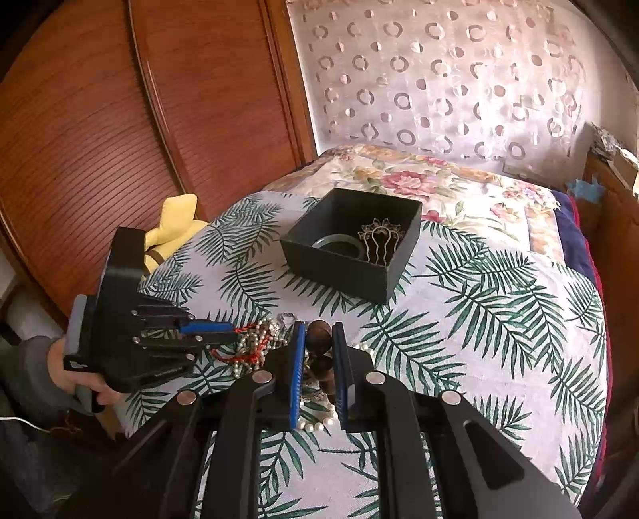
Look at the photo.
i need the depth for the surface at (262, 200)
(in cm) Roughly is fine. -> 48 cm
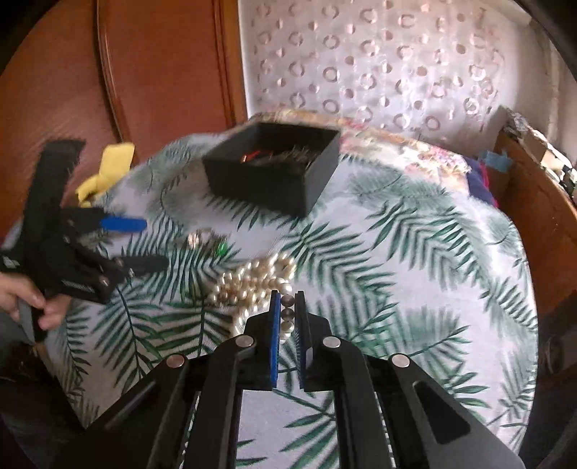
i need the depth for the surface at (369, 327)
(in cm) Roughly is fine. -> 15 cm
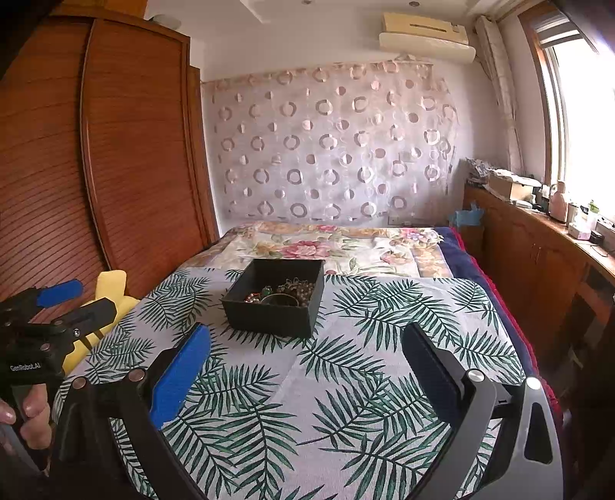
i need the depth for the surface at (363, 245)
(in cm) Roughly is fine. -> 124 cm
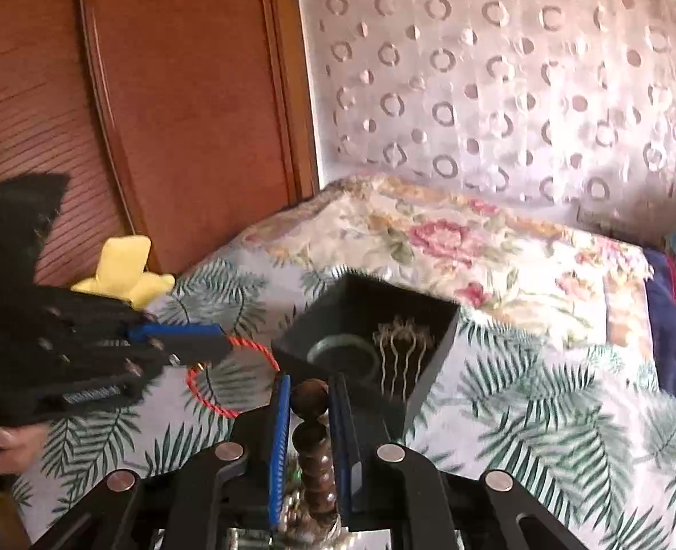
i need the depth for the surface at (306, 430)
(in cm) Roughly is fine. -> 11 cm
